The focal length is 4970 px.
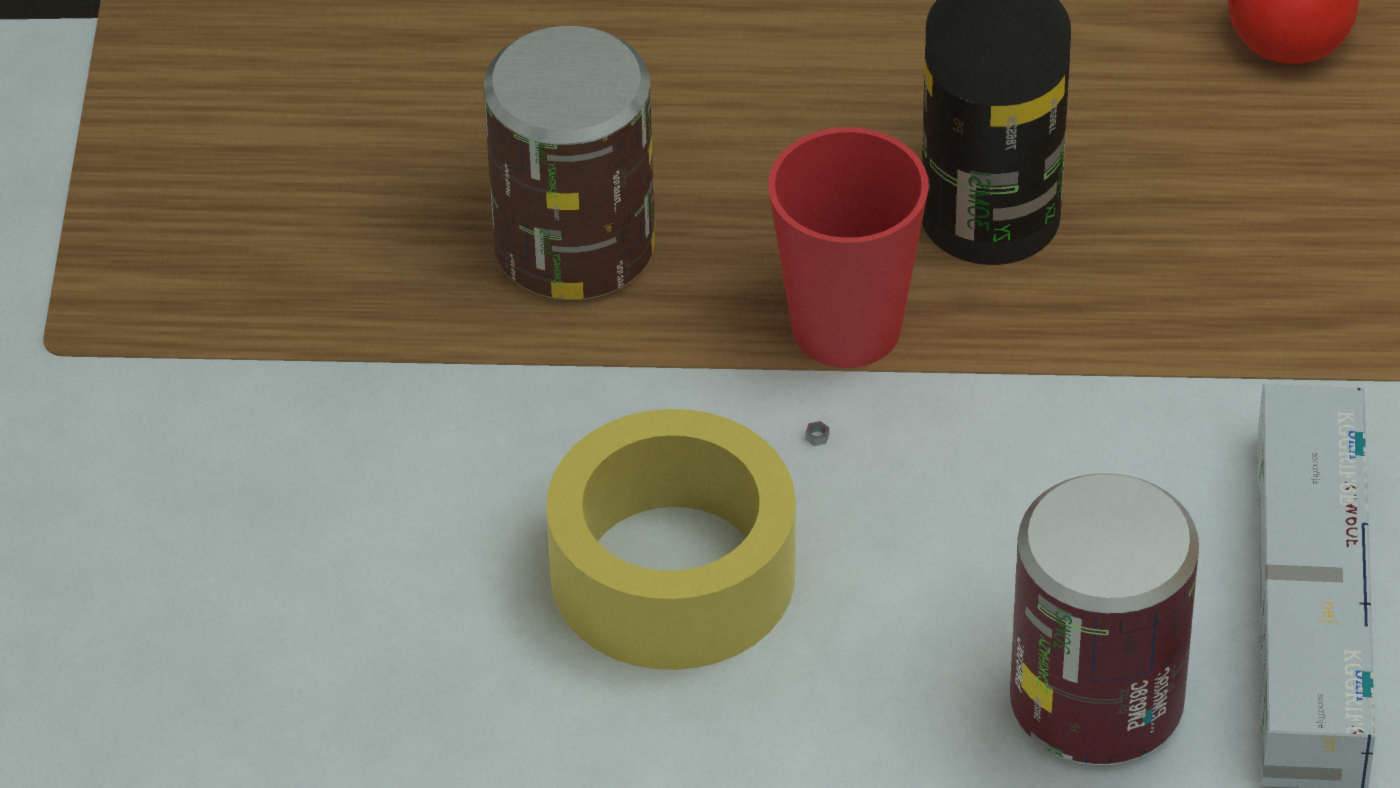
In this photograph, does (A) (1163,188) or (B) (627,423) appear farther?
(A) (1163,188)

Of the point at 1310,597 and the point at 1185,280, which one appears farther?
the point at 1185,280

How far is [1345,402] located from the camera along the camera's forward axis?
217.4 cm

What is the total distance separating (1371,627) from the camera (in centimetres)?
209.1

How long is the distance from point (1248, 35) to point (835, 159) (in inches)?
9.54

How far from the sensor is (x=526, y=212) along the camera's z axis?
223.0cm

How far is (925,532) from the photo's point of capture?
217.8 cm

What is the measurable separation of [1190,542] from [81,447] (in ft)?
1.684

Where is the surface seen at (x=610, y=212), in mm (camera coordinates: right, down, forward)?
(-40, -81, 2229)

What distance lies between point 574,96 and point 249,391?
0.200 m

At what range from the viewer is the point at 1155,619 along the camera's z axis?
2.021 meters

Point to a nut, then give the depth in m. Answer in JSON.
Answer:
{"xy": [817, 428], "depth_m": 2.216}

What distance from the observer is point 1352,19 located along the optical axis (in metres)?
2.342

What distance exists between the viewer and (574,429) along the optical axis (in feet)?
7.285

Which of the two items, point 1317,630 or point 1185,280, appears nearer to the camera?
point 1317,630

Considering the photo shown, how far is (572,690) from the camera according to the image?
2.122m

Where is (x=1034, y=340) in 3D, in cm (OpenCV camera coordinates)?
(15.1, -2.4, 225.0)

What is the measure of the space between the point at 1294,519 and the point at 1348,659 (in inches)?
3.09
